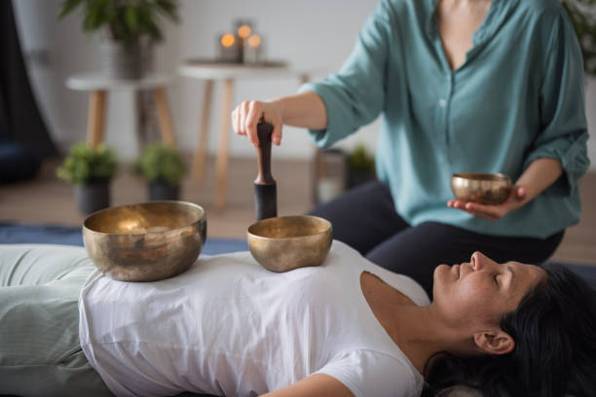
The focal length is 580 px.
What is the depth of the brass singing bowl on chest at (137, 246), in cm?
112.8
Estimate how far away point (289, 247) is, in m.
1.149
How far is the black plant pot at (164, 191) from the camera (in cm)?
331.1
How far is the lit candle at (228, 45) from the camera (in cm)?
346.5
